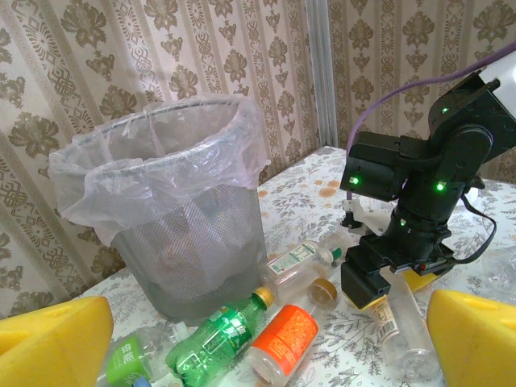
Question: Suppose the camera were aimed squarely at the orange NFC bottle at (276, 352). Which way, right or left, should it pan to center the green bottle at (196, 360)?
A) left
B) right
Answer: A)

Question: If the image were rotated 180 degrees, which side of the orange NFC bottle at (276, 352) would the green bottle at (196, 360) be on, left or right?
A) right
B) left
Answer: A)

